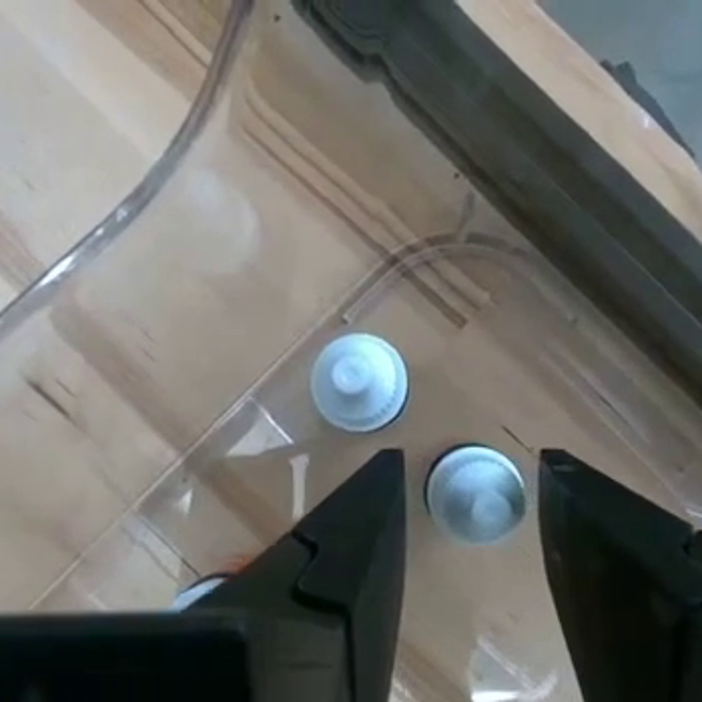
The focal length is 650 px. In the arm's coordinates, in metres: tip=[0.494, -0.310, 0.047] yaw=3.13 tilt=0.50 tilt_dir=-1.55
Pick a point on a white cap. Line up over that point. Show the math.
White cap: pixel (358, 372)
Where the gripper would land: (478, 472)
Offset right in the picture ≈ -0.020 m
Offset up in the picture ≈ 0.016 m
Picture right, in the arm's axes = (cos(yaw), sin(yaw)) = (cos(3.13), sin(3.13)) = (-1.000, 0.012)
Picture up, in the arm's axes = (-sin(yaw), cos(yaw)) = (-0.012, -1.000)
Move = offset right * picture right + offset up * picture up = -0.020 * (-1.000, 0.012) + 0.016 * (-0.012, -1.000) = (0.020, -0.016) m
Goal = tip + move = (0.494, -0.310) + (0.020, -0.016) = (0.514, -0.326) m
Distance to move = sqrt(0.020^2 + (-0.016)^2) = 0.026 m
Already lined up (within 0.02 m)? 0.026 >= 0.02, so no
